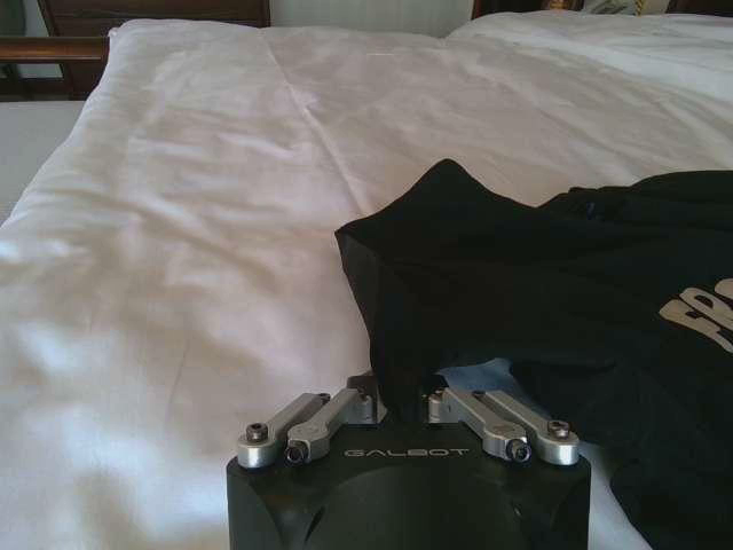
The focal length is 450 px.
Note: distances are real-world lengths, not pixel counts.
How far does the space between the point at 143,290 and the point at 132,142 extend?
11.52 inches

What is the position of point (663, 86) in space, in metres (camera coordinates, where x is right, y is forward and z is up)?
(0.596, 0.904, 0.393)

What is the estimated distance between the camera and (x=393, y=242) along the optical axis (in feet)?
1.10

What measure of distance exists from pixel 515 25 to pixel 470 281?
138.0 cm

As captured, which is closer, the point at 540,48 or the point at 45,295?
the point at 45,295

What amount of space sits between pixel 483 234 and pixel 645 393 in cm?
16.9

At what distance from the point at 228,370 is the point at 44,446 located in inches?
3.29

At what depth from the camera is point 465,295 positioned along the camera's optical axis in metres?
0.28

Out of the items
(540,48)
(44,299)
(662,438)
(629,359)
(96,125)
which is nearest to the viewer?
(662,438)

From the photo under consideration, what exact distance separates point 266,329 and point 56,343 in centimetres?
11.1

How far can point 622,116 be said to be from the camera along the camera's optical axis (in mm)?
700

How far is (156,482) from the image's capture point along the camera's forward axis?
0.620 ft

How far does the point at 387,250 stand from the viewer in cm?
32.9

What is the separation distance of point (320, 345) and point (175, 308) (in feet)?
0.30

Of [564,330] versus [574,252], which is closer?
[564,330]

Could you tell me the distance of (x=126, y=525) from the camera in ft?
0.57

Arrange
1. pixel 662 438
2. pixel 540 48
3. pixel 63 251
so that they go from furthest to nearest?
pixel 540 48, pixel 63 251, pixel 662 438

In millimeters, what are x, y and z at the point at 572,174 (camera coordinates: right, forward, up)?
(230, 508, 120)

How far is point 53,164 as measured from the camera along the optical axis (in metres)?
0.45

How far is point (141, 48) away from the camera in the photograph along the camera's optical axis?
95.1cm

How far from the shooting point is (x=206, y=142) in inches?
19.62

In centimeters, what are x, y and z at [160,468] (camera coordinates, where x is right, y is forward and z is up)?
(-8.9, 19.4, -8.0)

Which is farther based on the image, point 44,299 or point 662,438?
point 44,299
